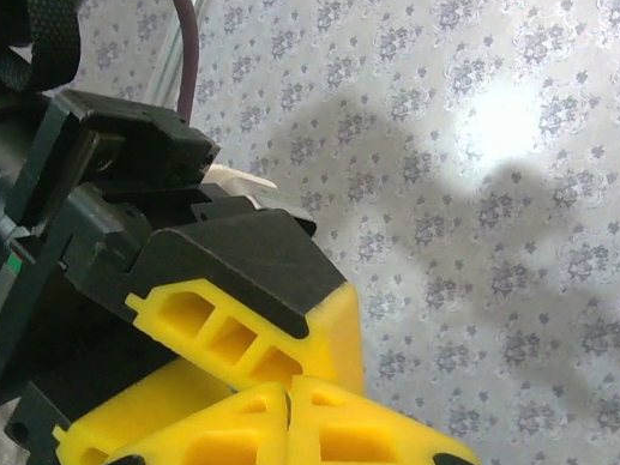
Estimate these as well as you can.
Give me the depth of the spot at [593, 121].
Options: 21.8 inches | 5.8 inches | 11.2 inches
21.8 inches
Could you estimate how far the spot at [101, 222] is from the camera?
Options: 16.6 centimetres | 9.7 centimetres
9.7 centimetres
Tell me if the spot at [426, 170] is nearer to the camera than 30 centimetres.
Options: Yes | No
No
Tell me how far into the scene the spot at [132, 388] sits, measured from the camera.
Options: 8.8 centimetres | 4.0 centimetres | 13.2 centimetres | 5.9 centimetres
13.2 centimetres
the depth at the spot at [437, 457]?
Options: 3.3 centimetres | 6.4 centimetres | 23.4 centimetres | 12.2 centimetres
6.4 centimetres
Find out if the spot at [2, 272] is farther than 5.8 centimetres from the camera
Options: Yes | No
Yes
